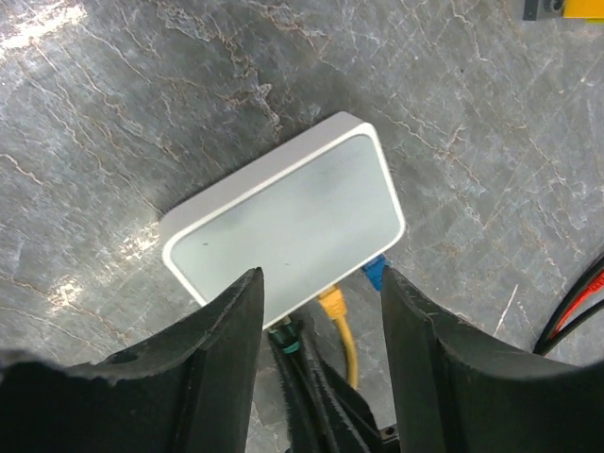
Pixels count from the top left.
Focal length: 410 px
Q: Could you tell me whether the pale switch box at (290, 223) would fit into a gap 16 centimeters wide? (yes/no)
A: yes
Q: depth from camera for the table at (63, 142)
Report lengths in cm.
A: 15.5 centimeters
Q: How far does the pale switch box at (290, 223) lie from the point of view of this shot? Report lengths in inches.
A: 6.9 inches
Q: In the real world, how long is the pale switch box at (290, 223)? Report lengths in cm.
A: 10.2 centimeters
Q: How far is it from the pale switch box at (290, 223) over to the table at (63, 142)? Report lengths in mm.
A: 93 millimeters
